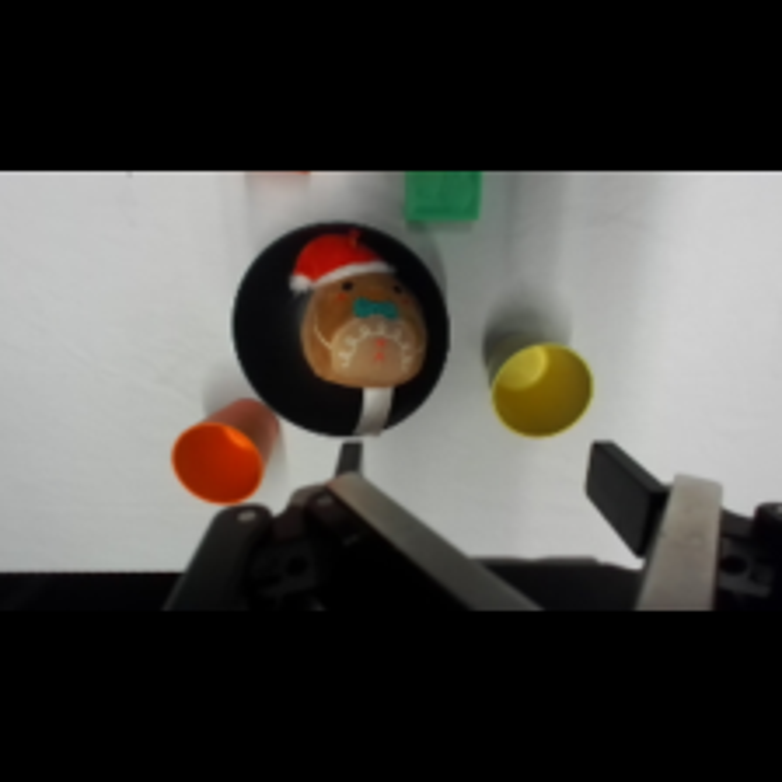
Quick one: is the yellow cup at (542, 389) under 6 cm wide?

No

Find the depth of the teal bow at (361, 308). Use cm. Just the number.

32

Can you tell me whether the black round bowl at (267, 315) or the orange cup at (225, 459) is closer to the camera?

black round bowl

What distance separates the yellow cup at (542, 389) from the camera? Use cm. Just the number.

40

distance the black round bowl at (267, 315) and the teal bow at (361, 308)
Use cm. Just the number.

9

